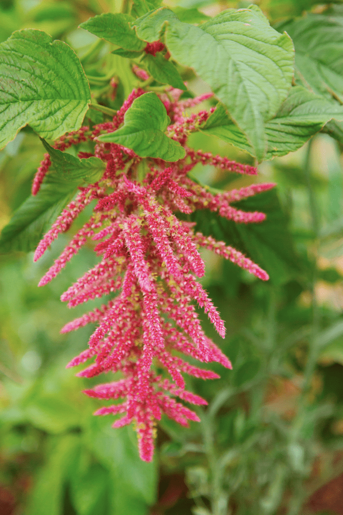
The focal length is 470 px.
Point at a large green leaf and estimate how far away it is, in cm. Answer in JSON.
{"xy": [231, 61], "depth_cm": 32.9}
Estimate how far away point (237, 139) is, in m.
0.38
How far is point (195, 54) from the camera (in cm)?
32.9
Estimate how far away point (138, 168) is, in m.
0.39
